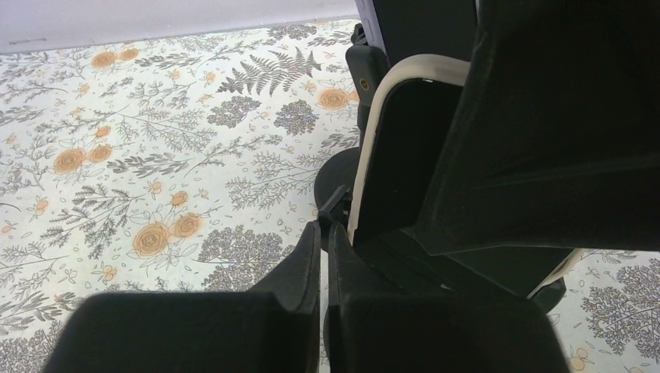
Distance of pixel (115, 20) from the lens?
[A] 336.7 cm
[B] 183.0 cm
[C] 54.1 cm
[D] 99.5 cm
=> [C]
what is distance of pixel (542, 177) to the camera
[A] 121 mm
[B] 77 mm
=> [B]
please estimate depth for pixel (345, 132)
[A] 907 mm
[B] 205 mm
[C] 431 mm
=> [C]
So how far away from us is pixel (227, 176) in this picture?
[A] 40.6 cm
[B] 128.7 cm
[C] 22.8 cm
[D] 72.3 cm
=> [A]
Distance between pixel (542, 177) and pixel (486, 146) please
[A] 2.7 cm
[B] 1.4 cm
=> [B]
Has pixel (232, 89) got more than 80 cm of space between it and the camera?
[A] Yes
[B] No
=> [B]
